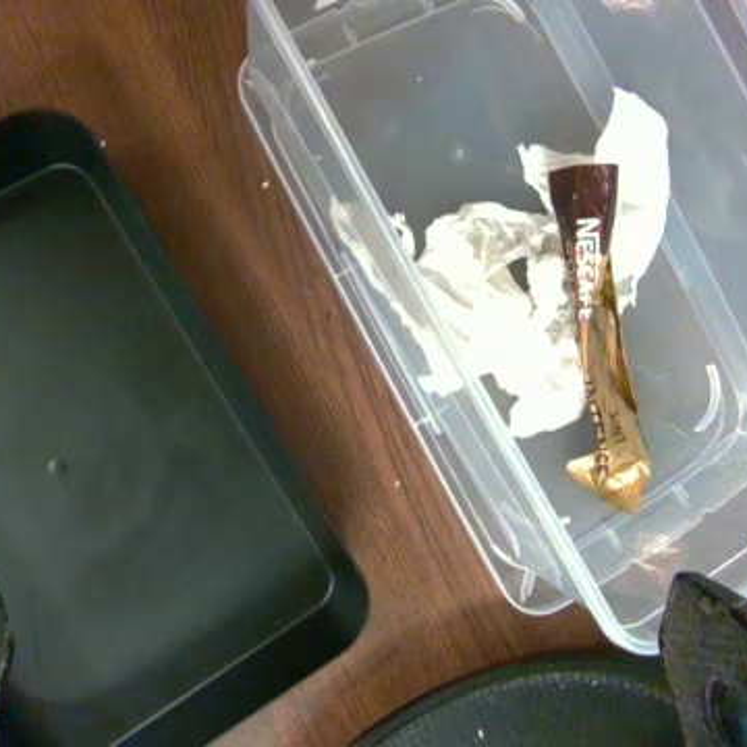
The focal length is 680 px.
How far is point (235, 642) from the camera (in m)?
0.32
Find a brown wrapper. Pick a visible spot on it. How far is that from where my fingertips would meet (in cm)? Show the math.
Where the fingertips would meet: pixel (335, 614), depth ≈ 9.5 cm
Brown wrapper: pixel (615, 469), depth ≈ 33.8 cm
Forward = object depth − fingertip depth = 33.8 − 9.5 = 24.3 cm
Right of the fingertips ≈ 13.8 cm
Down from the fingertips ≈ 1.4 cm
Distance = √(forward² + right² + down²) = √(24.3² + 13.8² + 1.4²) = 28.0 cm
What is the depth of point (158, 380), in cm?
32.4
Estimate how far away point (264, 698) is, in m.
0.30
